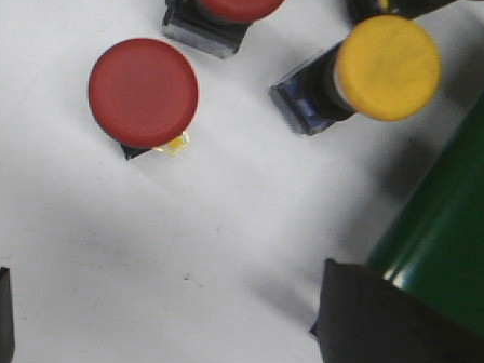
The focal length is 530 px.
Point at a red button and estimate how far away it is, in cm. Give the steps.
Location: (142, 83)
Edges: (89, 93), (197, 93)
Span in the image = 197 - 89 = 108 px
Real span: about 3.7 cm
Distance from the camera = focal length * real span / span in the image = 530 * 3.7 / 108 = 18.2 cm
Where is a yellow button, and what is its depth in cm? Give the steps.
Location: (387, 62)
Edges: (351, 105), (424, 31)
Span in the image = sqrt((424 - 351)^2 + (105 - 31)^2) = 104 px
Real span: about 3.7 cm
Distance from the camera = focal length * real span / span in the image = 530 * 3.7 / 104 = 18.9 cm
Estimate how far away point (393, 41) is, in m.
0.190
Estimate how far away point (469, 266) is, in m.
0.200
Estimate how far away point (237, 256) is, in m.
0.262
